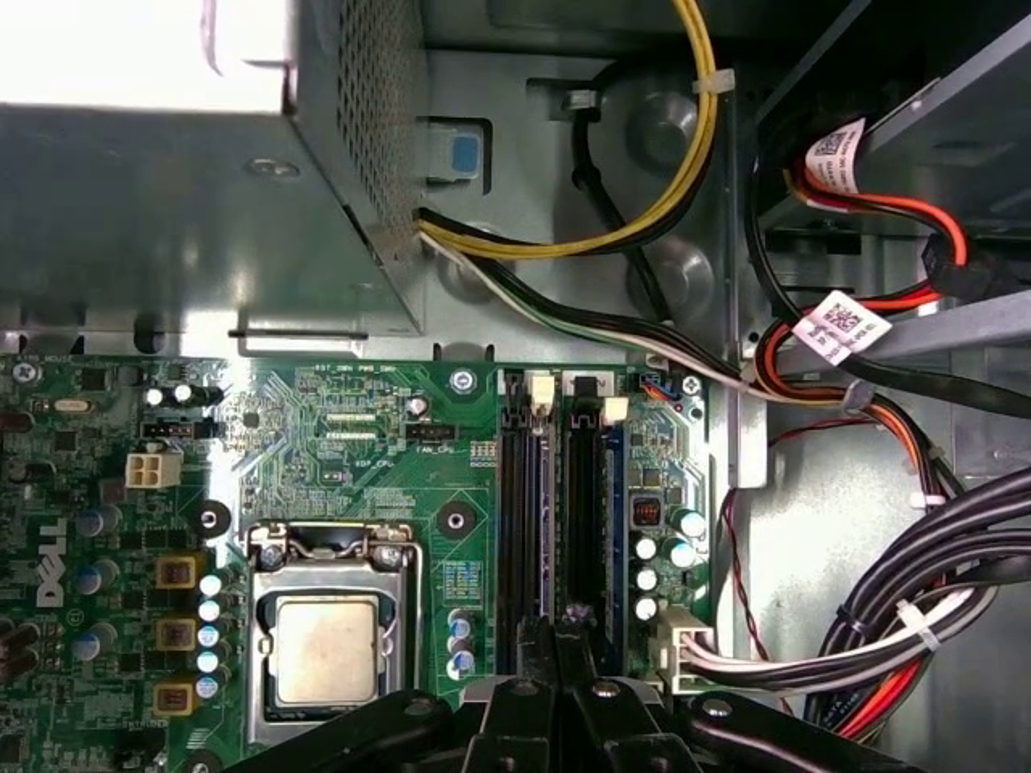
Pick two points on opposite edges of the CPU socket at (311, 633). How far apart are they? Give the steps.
Physical size ~ 5.1 cm
Edges: (248, 633), (421, 633)
Size in the image = 421 - 248 = 173 px
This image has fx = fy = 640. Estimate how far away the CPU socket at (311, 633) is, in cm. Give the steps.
Distance = focal length * physical size / size in the image = 640 * 5.1 / 173 = 18.9 cm
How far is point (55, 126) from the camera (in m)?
0.06
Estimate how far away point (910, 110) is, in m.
0.14
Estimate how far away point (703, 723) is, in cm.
9.6
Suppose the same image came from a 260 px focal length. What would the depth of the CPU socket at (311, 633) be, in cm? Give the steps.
Distance = focal length * physical size / size in the image = 260 * 5.1 / 173 = 7.7 cm
